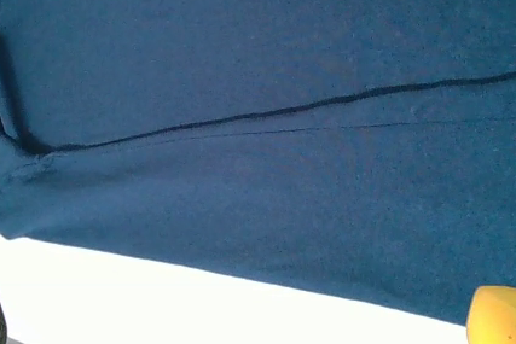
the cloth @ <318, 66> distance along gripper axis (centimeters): 18.9
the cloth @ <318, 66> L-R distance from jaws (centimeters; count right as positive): +4.8
